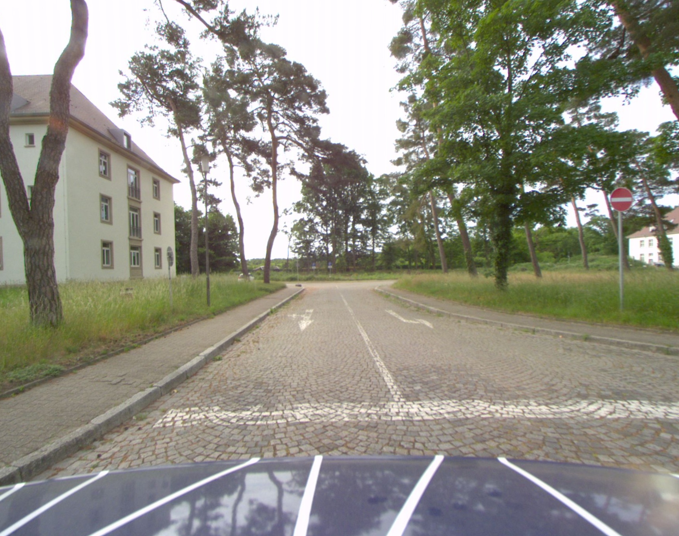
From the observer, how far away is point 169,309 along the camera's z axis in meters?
10.0

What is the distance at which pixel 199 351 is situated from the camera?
7085 millimetres

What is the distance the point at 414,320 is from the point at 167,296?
7905mm

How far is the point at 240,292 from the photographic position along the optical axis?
723 inches

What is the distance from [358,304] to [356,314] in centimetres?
400

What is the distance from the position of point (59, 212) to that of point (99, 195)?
394 cm

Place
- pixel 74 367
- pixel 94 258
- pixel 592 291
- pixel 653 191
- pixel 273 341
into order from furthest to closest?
pixel 653 191, pixel 94 258, pixel 592 291, pixel 273 341, pixel 74 367

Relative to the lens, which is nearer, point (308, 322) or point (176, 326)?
point (176, 326)

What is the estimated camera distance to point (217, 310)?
1234cm

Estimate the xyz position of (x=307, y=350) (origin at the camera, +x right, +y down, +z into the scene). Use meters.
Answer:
(-0.71, 1.76, 7.49)

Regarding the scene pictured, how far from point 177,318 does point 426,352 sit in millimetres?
7163

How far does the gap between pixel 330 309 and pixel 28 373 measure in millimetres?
11660

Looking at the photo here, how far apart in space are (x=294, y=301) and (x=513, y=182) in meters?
12.1

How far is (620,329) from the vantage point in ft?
28.4

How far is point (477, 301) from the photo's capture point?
14.3m

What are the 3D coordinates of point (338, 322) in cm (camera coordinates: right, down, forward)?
(-8, 179, 1154)

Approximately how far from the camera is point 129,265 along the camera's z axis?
97.4ft

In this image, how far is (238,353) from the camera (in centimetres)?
751

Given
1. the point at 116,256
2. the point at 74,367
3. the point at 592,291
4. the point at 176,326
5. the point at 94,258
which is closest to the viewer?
the point at 74,367

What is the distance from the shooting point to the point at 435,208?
40389mm

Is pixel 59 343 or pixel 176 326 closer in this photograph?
pixel 59 343

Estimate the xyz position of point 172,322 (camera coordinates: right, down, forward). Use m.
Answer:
(-4.65, 1.50, 9.60)
